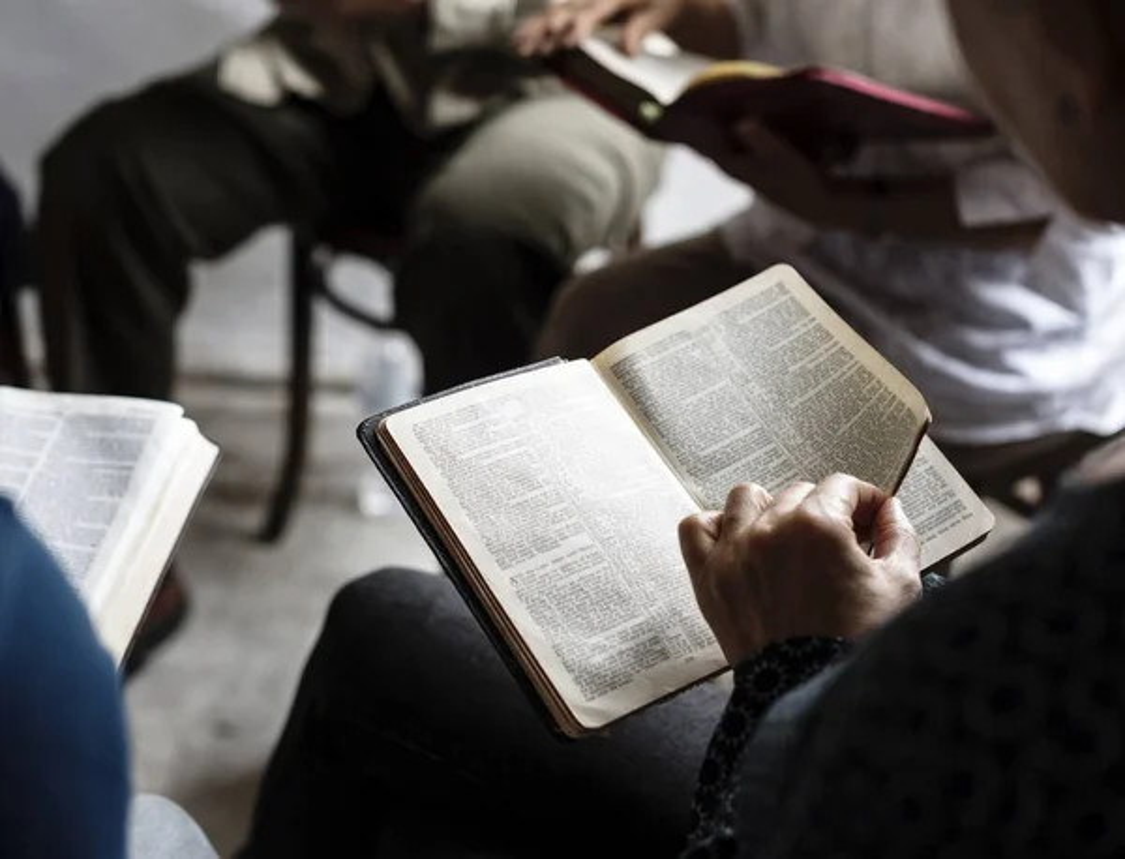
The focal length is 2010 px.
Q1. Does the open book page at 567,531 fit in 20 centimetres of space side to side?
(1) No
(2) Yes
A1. 2

